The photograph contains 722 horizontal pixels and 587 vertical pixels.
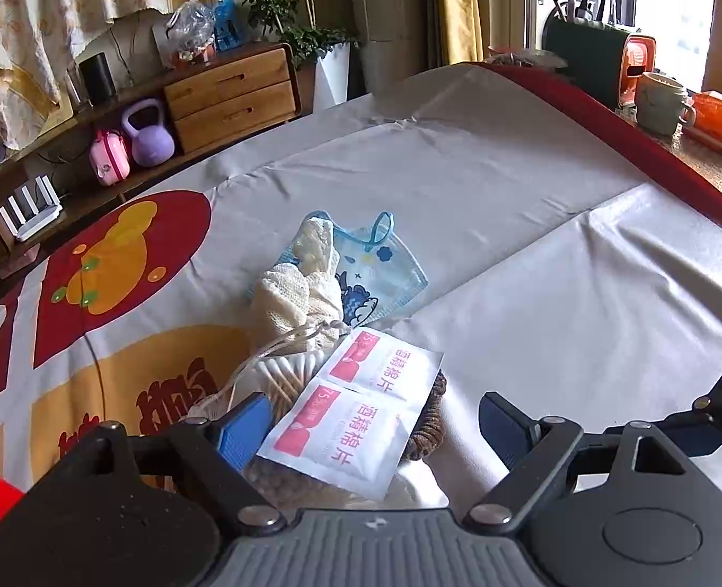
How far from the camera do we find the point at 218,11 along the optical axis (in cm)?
126.6

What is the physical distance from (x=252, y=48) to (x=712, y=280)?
64.57 inches

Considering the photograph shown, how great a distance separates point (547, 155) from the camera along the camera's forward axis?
0.371 metres

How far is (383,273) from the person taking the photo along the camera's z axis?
25.4cm

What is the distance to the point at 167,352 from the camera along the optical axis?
0.246m

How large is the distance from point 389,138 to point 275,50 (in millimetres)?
1223

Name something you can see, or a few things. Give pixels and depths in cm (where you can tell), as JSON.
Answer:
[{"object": "brown braided hair tie", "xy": [427, 428]}, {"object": "mug", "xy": [663, 104], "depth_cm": 40.3}, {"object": "orange pack", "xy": [719, 120]}, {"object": "cream knitted cloth", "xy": [295, 290], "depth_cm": 20.6}, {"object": "blue cartoon face mask", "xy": [379, 269], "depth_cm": 25.6}]

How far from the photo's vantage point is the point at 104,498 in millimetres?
53

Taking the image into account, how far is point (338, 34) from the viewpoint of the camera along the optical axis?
1432 millimetres

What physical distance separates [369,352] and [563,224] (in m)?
0.197

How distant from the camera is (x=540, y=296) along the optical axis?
0.237 meters

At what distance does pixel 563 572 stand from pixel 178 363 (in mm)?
248

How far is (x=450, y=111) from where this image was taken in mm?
452

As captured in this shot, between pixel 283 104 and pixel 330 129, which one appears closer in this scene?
pixel 330 129

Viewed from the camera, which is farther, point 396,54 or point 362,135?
point 396,54

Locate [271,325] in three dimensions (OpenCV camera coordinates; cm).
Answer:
(-4.6, 1.6, 19.9)

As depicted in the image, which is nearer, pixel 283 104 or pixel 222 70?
pixel 222 70

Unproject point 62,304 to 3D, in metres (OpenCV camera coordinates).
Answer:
(-0.286, 0.008, 0.301)
